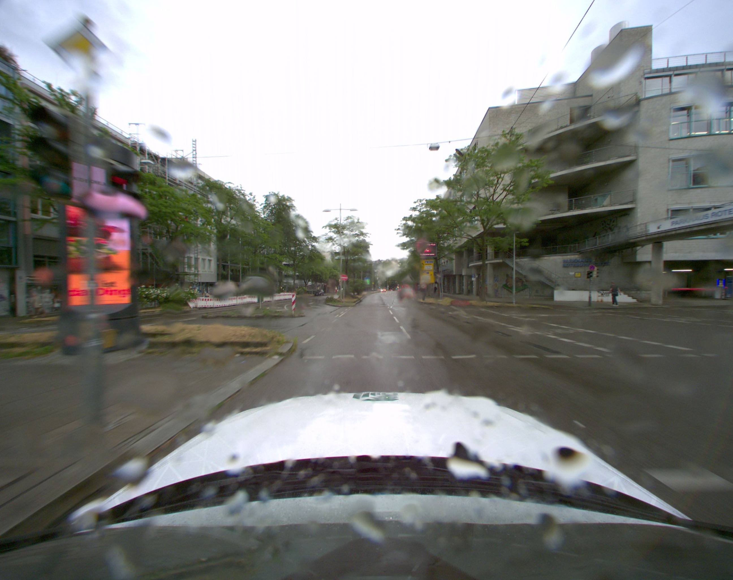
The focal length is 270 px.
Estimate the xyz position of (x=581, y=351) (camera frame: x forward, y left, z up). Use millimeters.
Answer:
(6571, -5033, -1488)

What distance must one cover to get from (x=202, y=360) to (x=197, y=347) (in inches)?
38.4

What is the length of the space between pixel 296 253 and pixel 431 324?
54.5 m

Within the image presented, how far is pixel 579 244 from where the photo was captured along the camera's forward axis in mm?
32516

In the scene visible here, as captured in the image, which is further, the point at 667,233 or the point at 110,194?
the point at 667,233

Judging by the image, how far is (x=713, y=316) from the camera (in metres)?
13.7

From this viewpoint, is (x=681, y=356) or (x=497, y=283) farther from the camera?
(x=497, y=283)

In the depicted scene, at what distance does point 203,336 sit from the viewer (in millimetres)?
7421

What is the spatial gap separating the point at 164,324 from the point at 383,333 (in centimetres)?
805

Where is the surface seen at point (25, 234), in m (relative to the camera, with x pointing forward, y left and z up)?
(18.77, 23.71, 3.67)

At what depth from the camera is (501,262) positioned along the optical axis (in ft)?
116

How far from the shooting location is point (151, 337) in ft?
22.8

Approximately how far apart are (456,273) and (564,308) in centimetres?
3735

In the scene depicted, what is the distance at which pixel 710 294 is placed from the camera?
28017 millimetres

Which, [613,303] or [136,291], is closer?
[136,291]

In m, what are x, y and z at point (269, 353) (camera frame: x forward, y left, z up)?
(6.38, 2.37, -1.50)

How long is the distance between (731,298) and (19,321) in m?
51.3

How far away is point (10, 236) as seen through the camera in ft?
58.6

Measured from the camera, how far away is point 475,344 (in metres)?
7.50

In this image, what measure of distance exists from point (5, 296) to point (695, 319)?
3908 cm

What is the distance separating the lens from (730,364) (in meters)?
5.28

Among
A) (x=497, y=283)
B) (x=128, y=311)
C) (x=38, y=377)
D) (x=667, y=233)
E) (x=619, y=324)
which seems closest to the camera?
(x=38, y=377)

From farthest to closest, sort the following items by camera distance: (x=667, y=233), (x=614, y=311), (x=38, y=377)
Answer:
1. (x=667, y=233)
2. (x=614, y=311)
3. (x=38, y=377)
